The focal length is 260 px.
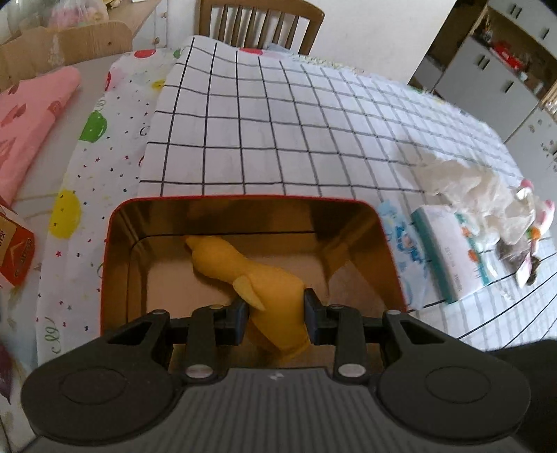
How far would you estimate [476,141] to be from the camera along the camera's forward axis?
1.509 feet

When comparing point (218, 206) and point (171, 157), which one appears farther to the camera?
point (171, 157)

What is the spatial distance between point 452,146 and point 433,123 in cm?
6.0

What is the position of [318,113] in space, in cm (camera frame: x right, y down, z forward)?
(5.8, -16.2, 32.6)

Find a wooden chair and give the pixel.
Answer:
(266, 7)

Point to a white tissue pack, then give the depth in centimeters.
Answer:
(452, 258), 23.5 centimeters

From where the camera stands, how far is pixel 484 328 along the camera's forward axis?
0.753ft

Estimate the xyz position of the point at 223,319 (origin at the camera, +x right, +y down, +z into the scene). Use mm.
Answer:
(-21, 35, 99)

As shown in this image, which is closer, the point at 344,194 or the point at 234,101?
the point at 344,194

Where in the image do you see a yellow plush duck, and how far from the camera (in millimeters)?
(251,278), 146 millimeters

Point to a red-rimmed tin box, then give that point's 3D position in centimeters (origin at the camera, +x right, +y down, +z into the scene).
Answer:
[115,244], at (-9.7, 0.7, 13.6)

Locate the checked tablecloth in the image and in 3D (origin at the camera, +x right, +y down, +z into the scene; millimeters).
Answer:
[278,122], at (3, -134, 297)

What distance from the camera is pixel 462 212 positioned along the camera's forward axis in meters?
0.266

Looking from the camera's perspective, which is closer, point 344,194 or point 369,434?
point 369,434

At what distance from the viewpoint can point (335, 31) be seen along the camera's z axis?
2.931ft

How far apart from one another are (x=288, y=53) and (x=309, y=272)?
415 millimetres

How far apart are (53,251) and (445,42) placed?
3.383 m

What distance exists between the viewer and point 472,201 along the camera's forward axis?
0.829ft

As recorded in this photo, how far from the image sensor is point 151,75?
296mm

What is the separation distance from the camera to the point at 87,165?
0.697ft

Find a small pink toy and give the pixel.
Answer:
[543, 212]

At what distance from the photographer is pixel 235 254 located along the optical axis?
0.558 feet

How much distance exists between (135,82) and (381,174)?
0.352 meters
